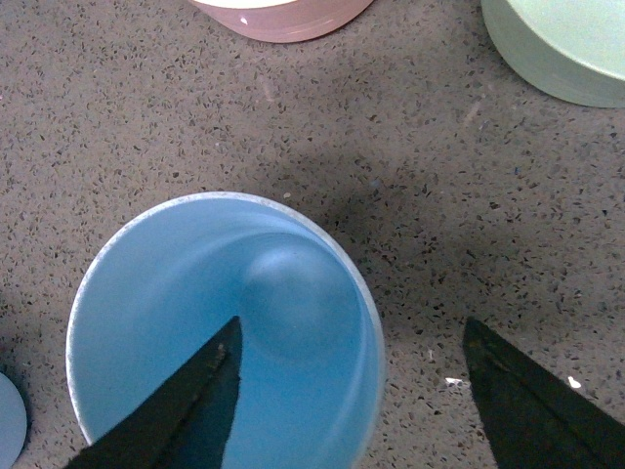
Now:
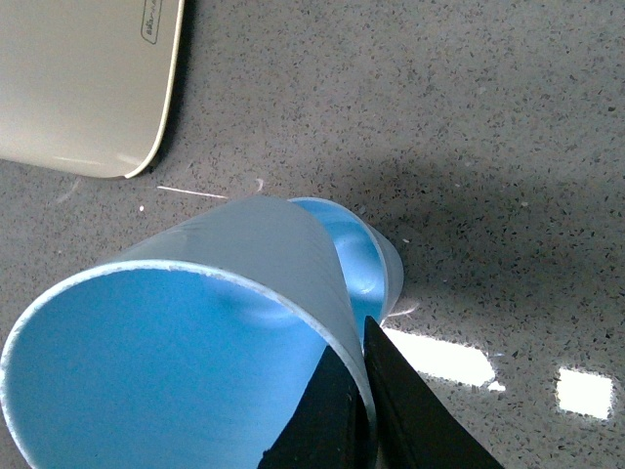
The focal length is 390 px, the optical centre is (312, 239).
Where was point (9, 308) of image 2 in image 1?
out of view
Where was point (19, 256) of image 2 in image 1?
out of view
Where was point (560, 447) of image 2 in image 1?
out of view
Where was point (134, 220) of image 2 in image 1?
out of view
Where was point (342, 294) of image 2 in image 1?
moved
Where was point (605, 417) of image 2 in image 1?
out of view
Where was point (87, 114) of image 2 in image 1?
out of view
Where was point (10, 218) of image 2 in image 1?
out of view
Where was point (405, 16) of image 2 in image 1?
out of view
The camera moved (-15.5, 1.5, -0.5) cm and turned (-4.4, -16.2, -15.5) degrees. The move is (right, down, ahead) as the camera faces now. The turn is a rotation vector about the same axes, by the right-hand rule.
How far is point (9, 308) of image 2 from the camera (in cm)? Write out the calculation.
Same point in image 1: out of view, so can't triangulate
Estimated depth ≈ 41.7 cm
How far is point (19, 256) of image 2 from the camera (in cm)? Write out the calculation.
Same point in image 1: out of view, so can't triangulate
Estimated depth ≈ 41.3 cm
